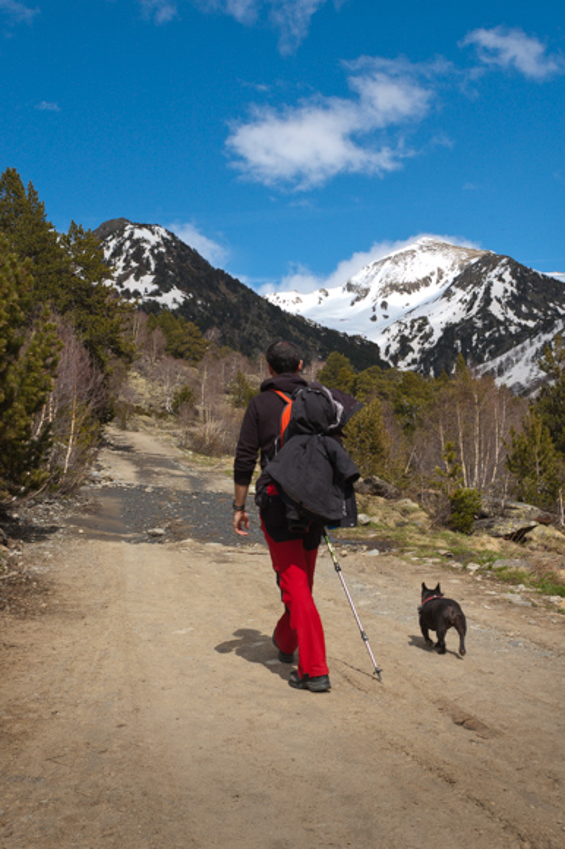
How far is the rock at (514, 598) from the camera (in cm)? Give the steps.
Endpoints: (500, 595), (531, 603)
Physical size ≈ 35.5 cm
Apparent size = √((531 - 500)² + (603 - 595)²) = 32 px
Focal length ≈ 560 px
Depth = focal length · physical size / apparent size = 560 · 35.5 / 32 = 621.2 cm
